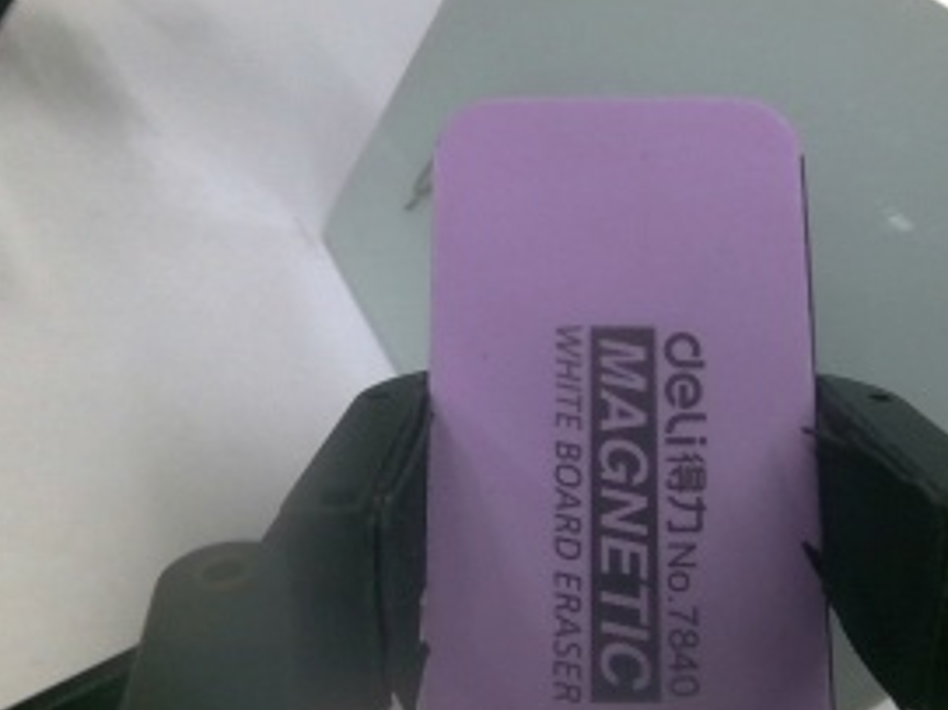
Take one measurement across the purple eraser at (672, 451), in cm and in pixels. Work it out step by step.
True size ≈ 4.1 cm
Endpoints: (432, 451), (809, 451)
Size in the image = 809 - 432 = 377 px
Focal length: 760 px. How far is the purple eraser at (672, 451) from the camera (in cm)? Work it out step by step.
Distance from the camera = focal length · true size / size in the image = 760 · 4.1 / 377 = 8.3 cm
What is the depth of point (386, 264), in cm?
24.3
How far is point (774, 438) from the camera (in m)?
0.082
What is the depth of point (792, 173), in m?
0.089
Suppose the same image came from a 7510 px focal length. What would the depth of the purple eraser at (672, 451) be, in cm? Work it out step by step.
Distance from the camera = focal length · true size / size in the image = 7510 · 4.1 / 377 = 81.7 cm
